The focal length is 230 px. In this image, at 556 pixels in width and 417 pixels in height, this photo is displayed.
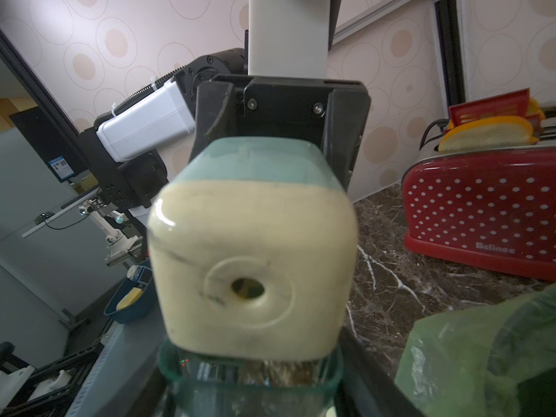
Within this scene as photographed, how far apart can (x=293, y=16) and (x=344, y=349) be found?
0.164m

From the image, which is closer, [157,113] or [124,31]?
[157,113]

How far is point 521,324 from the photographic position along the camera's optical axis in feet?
0.468

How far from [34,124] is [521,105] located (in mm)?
1176

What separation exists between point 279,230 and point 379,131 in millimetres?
788

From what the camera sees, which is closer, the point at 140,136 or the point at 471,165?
the point at 140,136

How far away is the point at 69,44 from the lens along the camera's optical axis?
21.82 inches

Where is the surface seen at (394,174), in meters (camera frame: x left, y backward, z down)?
(-0.381, -0.807, -0.104)

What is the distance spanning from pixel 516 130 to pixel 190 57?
0.666m

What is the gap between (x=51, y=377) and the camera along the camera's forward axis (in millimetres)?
671

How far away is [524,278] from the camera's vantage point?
1.300ft

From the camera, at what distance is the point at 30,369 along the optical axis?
702 millimetres

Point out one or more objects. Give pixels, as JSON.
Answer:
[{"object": "tray", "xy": [250, 384]}]

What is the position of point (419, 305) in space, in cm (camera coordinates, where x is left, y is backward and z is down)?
(-24.0, -42.5, 15.5)

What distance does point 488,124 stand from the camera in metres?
0.345

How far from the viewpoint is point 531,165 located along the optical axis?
317 millimetres

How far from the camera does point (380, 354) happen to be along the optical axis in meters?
0.389

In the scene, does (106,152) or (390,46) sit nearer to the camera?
(106,152)
